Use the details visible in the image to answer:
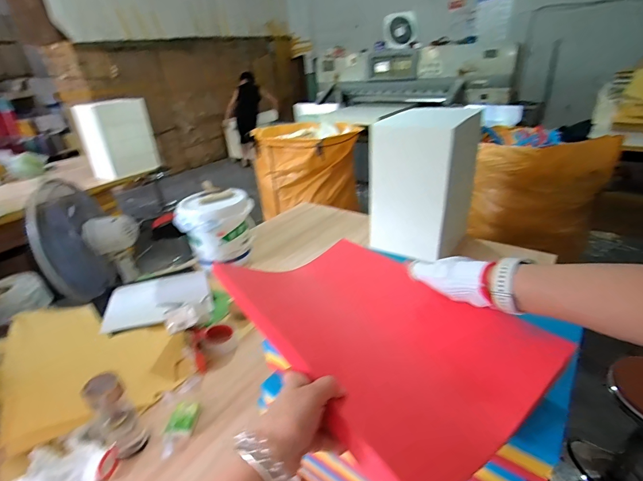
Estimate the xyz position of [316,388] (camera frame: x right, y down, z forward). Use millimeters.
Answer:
(-4, 128, 295)

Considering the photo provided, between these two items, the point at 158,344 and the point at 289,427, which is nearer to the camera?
the point at 289,427

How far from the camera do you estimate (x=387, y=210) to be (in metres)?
1.23

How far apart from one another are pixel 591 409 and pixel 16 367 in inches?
73.29

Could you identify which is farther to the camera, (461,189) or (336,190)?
(336,190)

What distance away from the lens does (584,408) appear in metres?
1.31

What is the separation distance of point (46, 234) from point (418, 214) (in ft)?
3.89

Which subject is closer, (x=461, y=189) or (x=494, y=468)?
(x=494, y=468)

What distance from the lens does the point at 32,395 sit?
79.3 cm

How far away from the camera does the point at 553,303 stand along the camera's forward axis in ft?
1.20

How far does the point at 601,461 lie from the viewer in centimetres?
130.1

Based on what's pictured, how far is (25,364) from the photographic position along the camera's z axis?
0.84 m

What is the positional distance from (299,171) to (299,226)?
33.37 inches

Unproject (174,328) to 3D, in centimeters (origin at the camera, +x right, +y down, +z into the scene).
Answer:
(-39.3, 23.5, 92.0)

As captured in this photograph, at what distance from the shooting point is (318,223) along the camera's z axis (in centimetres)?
162.8

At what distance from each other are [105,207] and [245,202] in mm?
1483

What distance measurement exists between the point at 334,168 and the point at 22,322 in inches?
69.15

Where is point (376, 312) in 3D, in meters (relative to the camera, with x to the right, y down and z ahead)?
(0.075, 0.098, 0.467)

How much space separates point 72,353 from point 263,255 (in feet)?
2.30

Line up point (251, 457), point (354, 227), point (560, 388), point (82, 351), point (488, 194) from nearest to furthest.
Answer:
point (251, 457) < point (560, 388) < point (82, 351) < point (354, 227) < point (488, 194)

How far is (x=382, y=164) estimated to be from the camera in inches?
46.21

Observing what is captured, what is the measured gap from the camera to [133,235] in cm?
129.1

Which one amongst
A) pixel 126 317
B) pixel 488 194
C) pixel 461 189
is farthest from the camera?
pixel 488 194
